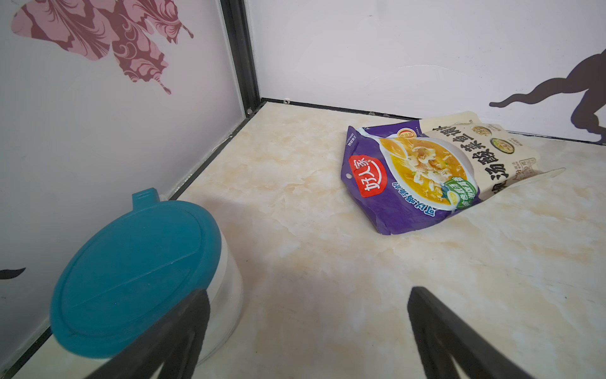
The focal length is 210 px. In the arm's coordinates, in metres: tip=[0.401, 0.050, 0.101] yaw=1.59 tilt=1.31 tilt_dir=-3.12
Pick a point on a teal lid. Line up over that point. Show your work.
Teal lid: at (150, 257)
Spot straight below the gripper: (307, 354)
Error right in the picture ≈ -0.088 m
Error up in the picture ≈ 0.028 m
Picture right, in the arm's axes = (cos(yaw), sin(yaw)) = (cos(1.59), sin(1.59)) = (-0.019, 1.000)
Picture up, in the arm's axes = (-sin(yaw), cos(yaw)) = (-1.000, -0.019)
Move = error right · picture right + error up · picture up = -0.088 · (-0.019, 1.000) + 0.028 · (-1.000, -0.019) = (-0.026, -0.089) m
Target = tip + move = (0.401, 0.050) + (-0.026, -0.089) = (0.375, -0.039) m
Length of the move = √((-0.026)² + (-0.089)²) = 0.093 m
Lined up before the move (within 0.02 m)? 0.093 ≥ 0.02, so no
